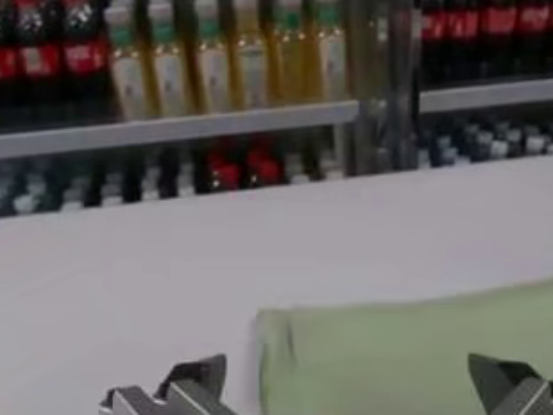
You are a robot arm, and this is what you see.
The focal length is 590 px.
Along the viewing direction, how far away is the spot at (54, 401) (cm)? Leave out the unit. 34.6
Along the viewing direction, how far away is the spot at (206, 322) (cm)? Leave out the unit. 40.2
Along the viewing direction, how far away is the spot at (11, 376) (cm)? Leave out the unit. 36.9
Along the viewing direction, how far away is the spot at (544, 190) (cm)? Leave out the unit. 54.6
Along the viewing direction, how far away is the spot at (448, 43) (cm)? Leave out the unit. 111.1
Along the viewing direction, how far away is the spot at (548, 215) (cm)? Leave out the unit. 50.2
